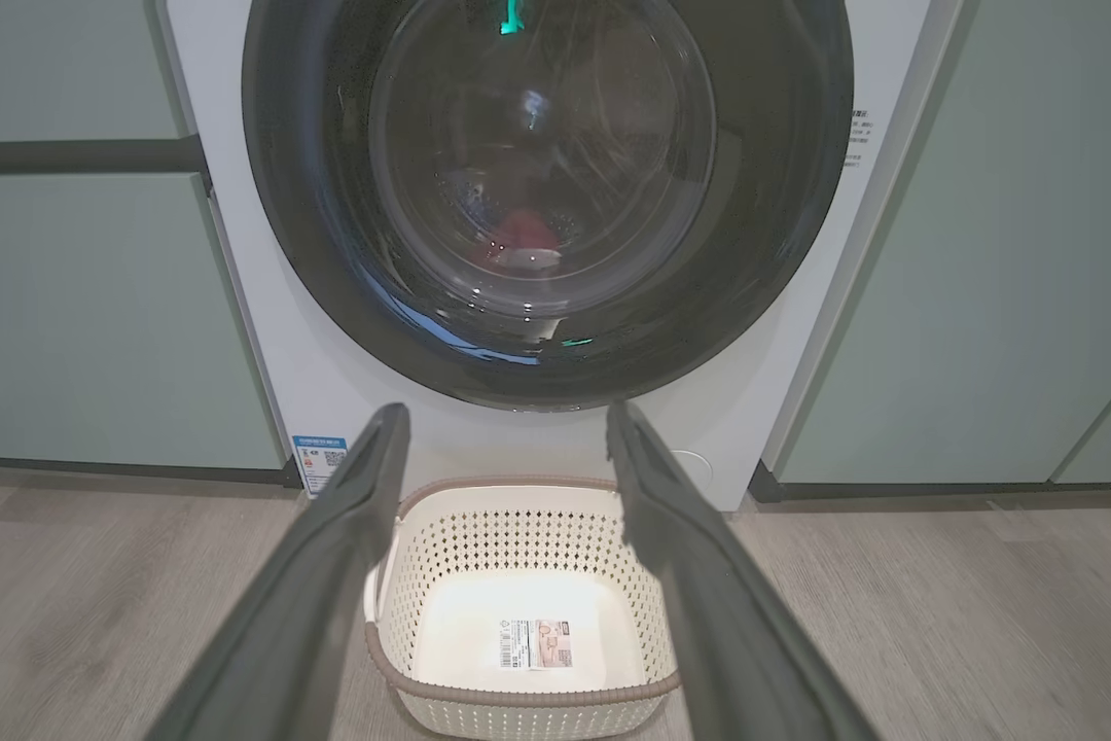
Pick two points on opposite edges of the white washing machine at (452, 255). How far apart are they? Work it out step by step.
Actual span: about 59.9 cm
Edge pixels: (228, 255), (839, 255)
Span in pixels = 839 - 228 = 611 px
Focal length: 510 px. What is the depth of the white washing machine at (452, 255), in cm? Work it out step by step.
Depth = focal length * actual span / span in pixels = 510 * 59.9 / 611 = 50.0 cm
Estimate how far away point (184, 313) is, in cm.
54.3
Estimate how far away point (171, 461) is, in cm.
67.8
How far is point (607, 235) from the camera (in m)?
0.500
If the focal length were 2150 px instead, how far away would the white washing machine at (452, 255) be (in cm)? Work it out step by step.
Depth = focal length * actual span / span in pixels = 2150 * 59.9 / 611 = 210.8 cm
